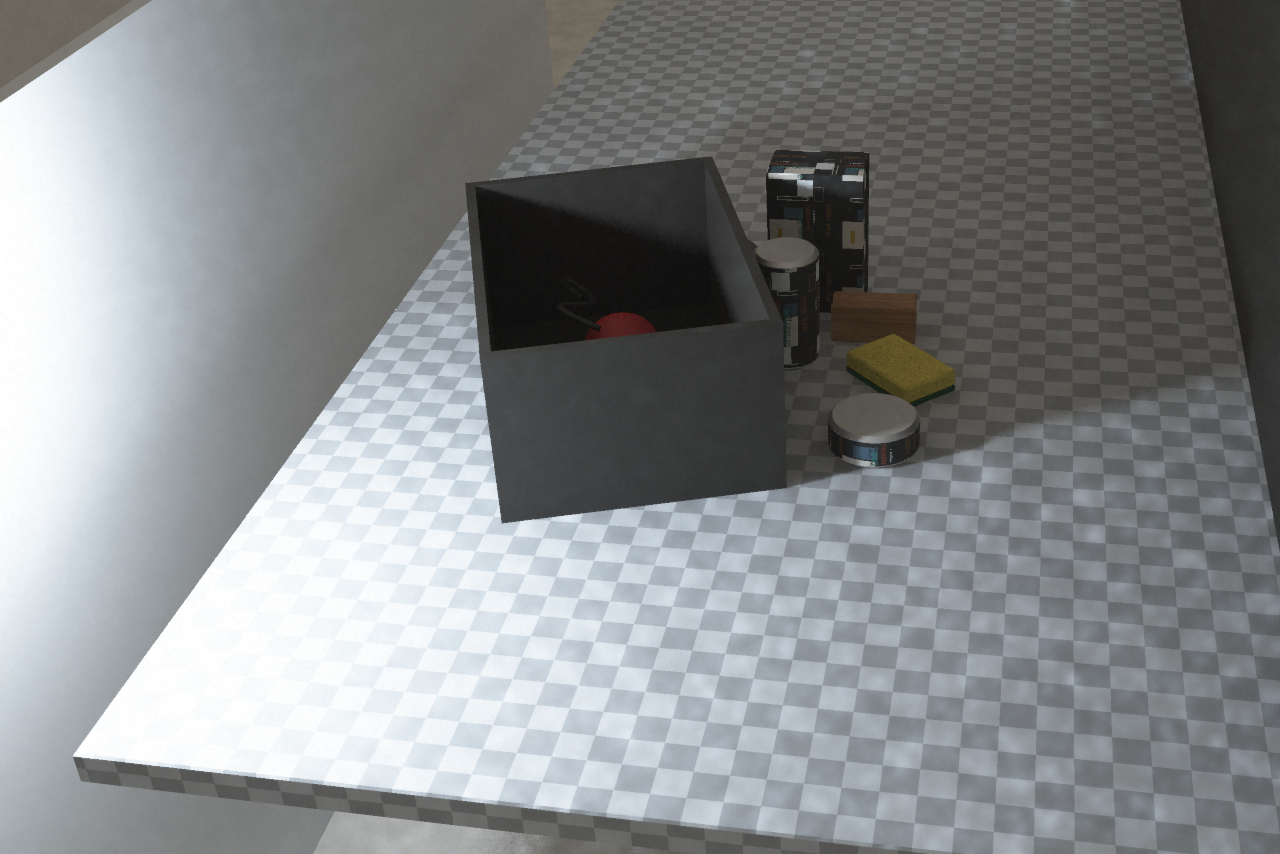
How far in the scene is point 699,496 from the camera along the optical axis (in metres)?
1.483

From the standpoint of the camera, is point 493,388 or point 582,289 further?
point 582,289

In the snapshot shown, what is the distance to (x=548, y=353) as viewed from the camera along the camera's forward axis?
1388 mm

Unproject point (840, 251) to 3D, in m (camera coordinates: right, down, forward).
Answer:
(0.211, -0.185, 1.728)

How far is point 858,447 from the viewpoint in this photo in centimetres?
149.5

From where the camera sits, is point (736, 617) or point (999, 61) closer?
point (736, 617)

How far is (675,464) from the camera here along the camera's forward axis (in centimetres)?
146.2

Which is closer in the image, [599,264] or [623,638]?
[623,638]

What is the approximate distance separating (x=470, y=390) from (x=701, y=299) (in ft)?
0.944

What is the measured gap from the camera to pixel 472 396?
5.470ft

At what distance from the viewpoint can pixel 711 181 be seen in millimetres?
1676

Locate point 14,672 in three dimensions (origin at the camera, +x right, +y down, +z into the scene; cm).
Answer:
(-53.8, 21.1, 141.1)

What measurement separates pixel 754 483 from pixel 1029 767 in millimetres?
407

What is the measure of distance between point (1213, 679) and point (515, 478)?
60.0 centimetres

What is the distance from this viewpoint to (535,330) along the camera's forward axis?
1773mm

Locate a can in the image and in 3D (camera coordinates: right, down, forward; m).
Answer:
[794, 295], at (0.153, -0.130, 1.621)

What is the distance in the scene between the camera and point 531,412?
1.416 meters

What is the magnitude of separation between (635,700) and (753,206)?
911 millimetres
